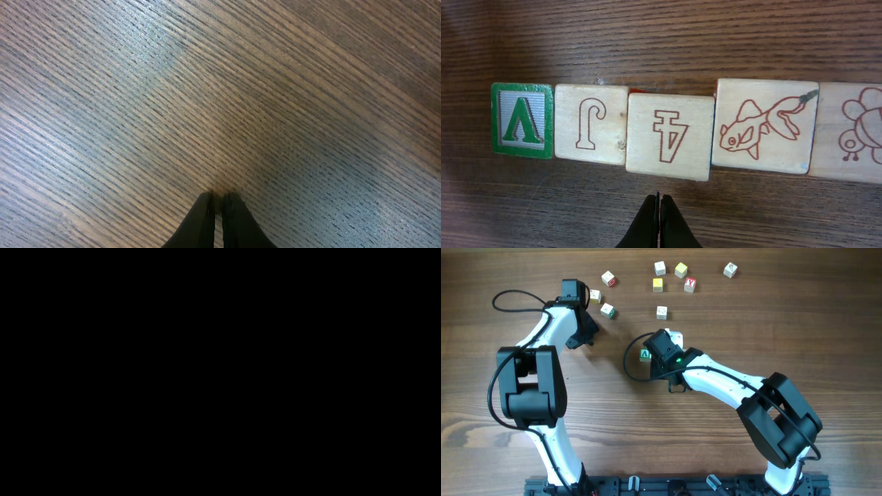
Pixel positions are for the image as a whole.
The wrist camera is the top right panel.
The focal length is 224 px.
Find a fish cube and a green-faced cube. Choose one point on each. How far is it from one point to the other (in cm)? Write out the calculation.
Fish cube: at (763, 127), depth ≈ 7.0 cm
Green-faced cube: at (522, 120), depth ≈ 8.9 cm
Difference across the image ≈ 8.8 cm
Depth difference = 8.9 − 7.0 = 1.9 cm
Distance = √(difference across the image² + depth difference²) = √(8.8² + 1.9²) = 9.0 cm
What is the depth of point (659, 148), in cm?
7.9
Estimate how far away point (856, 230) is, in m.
0.094
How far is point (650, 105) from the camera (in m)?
0.078
